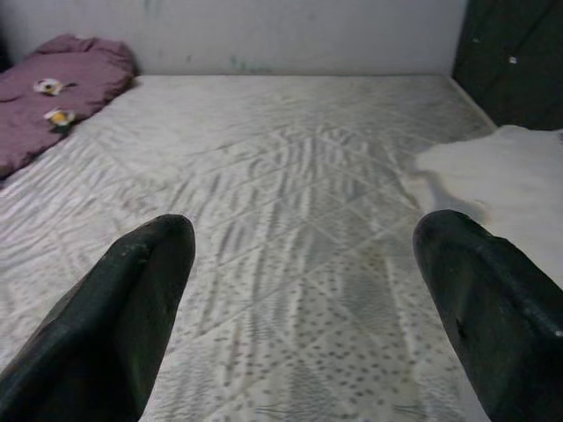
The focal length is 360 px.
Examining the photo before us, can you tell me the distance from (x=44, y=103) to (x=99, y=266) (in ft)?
4.525

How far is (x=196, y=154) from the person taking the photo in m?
0.916

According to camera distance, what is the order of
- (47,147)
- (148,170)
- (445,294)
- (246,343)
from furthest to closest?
(47,147), (148,170), (246,343), (445,294)

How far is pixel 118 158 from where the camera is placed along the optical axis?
3.000 ft

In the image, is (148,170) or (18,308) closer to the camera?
(18,308)

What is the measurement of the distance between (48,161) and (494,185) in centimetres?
100.0

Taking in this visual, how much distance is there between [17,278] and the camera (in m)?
0.599

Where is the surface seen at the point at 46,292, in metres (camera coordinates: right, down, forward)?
(-0.376, 0.129, 0.570)

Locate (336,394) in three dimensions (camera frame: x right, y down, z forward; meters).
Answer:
(0.065, 0.220, 0.429)

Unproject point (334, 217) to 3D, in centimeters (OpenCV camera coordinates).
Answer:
(10.1, 1.2, 69.7)

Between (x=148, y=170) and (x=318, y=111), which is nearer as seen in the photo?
(x=148, y=170)

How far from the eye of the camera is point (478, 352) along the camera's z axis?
7.3cm

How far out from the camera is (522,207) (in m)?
0.451

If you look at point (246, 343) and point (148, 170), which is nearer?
point (246, 343)

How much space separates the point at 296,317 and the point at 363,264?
0.513 feet

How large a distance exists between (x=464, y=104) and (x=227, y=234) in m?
0.887

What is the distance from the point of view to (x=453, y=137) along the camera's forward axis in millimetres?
941

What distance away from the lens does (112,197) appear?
2.547 feet

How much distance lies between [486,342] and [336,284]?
1.658ft

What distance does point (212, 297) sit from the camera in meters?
0.549

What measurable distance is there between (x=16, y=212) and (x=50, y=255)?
19.7 centimetres

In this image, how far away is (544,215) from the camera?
1.394 ft

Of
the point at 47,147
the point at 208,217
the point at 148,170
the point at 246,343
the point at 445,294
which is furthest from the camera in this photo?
the point at 47,147
